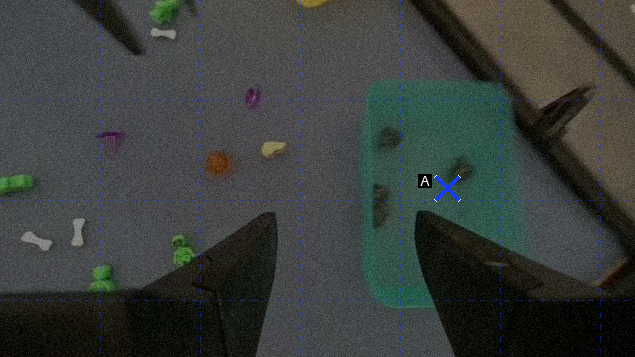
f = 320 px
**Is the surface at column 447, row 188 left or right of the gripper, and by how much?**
Right: 12.2 centimetres

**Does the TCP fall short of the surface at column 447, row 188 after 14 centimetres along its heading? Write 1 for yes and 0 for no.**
1

